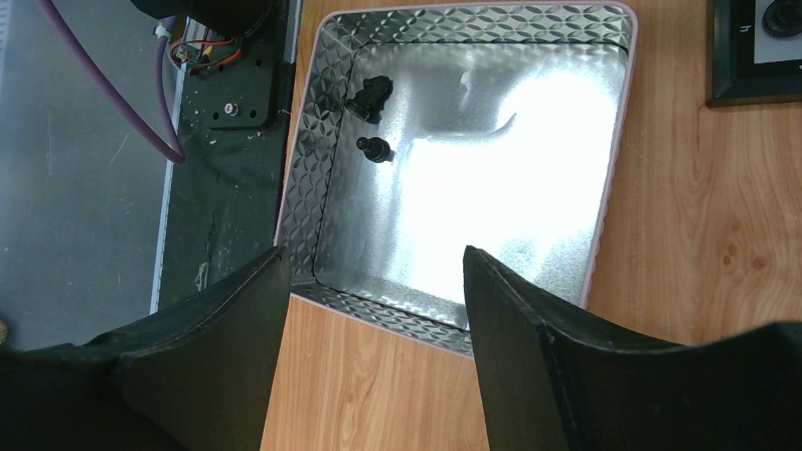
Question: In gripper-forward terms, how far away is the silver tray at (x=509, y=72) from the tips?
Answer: 14 centimetres.

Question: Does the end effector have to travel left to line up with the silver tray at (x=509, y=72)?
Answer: No.

